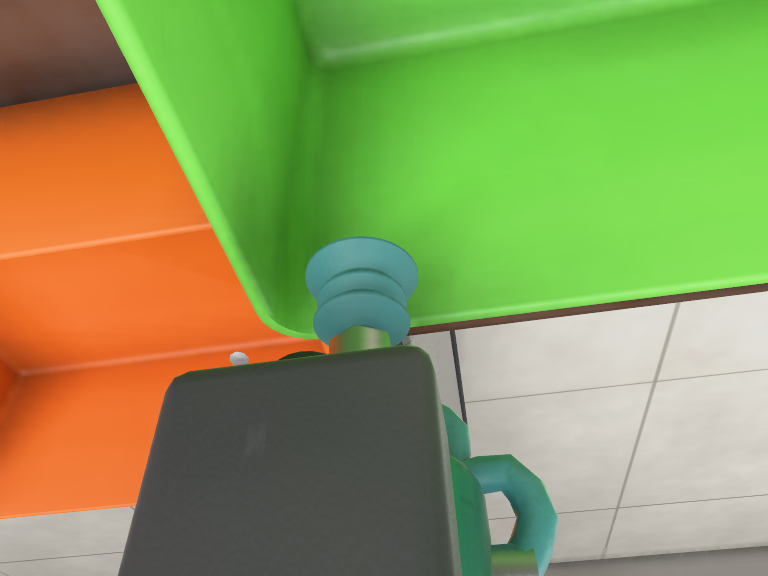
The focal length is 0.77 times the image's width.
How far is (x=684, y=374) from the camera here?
3.606 ft

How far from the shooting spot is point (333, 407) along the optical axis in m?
0.063

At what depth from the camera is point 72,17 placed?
8.90 inches

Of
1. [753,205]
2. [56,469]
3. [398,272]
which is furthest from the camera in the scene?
[56,469]

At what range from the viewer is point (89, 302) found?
1.118ft

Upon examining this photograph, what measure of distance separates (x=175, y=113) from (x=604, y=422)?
125.9cm

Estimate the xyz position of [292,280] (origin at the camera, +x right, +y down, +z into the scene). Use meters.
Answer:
(-0.024, -0.002, 0.155)

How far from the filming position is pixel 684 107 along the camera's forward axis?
0.180 m

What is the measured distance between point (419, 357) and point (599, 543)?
1.937 metres

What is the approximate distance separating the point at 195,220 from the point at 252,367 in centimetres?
11.6

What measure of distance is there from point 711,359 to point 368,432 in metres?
1.169

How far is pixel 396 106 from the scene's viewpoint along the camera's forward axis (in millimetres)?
208

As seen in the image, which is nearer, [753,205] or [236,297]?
[753,205]

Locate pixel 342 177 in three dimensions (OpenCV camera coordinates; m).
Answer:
(-0.013, -0.034, 0.186)

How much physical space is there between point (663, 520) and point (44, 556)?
174.2 cm

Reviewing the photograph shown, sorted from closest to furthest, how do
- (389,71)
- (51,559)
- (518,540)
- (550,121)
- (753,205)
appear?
(518,540) → (753,205) → (550,121) → (389,71) → (51,559)

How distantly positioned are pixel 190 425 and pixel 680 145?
15.8 centimetres

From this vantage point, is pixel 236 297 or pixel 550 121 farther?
pixel 236 297

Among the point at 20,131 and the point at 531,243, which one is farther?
the point at 20,131

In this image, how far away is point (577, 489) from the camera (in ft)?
4.795

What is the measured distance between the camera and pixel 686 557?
1.808 metres

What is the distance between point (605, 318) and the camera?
0.972 meters

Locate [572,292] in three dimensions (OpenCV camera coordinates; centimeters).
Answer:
(4.4, 0.1, 14.1)
